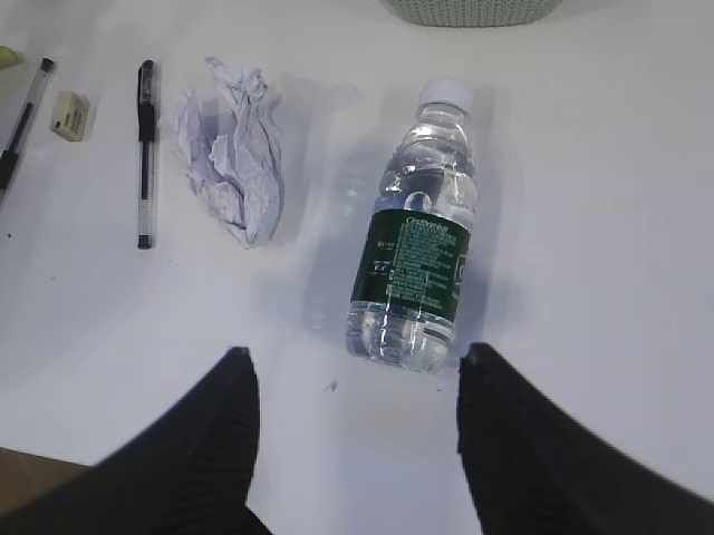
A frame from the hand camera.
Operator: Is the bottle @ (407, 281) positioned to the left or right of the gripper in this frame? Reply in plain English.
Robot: The answer is right.
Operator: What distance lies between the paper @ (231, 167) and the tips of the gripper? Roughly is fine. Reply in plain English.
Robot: It measures 26 cm.
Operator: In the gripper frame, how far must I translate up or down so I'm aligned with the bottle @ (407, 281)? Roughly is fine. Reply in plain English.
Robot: Go 6 cm down.
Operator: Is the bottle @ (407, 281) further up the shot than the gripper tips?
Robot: Yes.
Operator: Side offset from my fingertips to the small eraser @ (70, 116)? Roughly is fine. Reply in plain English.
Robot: Estimate: 21 cm left.
